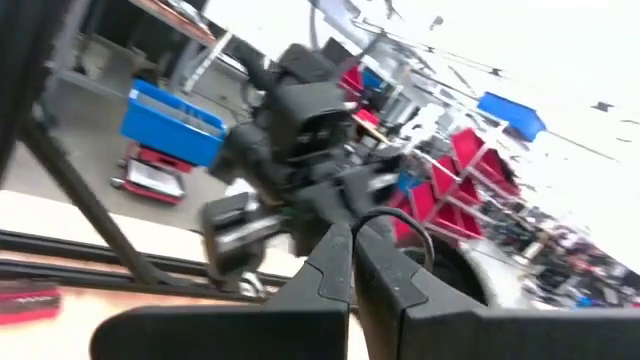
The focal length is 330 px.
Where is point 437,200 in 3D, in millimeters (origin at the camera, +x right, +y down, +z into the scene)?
(1117, 182, 3112)

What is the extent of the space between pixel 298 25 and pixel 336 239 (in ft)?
15.349

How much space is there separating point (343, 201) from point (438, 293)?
0.583 feet

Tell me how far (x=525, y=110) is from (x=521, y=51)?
178.5 cm

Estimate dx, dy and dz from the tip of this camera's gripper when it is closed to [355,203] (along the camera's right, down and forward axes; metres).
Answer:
(0.014, -0.003, 0.123)

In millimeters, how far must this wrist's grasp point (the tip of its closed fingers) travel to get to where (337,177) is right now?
135

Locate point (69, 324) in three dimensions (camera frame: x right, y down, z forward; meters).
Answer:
(-0.328, 0.186, 0.417)

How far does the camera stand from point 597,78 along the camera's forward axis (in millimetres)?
3620

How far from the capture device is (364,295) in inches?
3.32

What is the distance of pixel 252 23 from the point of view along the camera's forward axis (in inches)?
161.87

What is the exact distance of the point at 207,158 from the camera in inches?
74.99

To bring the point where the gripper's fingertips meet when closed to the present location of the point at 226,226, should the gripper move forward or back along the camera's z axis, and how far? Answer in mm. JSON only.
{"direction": "forward", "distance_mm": 99}

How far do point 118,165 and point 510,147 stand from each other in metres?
3.414

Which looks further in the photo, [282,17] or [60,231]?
[282,17]

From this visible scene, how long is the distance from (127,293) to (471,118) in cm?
337.8

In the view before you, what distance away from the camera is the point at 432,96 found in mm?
4857

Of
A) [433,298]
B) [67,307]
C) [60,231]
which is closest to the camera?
[433,298]

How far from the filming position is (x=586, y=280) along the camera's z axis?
4247 millimetres

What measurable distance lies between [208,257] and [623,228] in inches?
209.59

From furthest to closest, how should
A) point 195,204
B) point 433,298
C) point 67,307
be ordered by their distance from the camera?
point 195,204 → point 67,307 → point 433,298

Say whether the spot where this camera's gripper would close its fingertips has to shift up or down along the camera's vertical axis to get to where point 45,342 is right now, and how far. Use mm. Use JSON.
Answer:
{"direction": "down", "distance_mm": 175}

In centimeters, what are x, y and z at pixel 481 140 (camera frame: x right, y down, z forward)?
(149.4, -38.4, 300.9)

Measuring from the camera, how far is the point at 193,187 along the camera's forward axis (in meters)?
2.295

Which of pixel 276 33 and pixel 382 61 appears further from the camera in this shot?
pixel 382 61

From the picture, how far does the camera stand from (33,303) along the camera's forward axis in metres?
0.400

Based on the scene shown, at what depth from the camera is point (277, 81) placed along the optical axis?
0.301 meters

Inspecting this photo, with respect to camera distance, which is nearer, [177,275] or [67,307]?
[67,307]
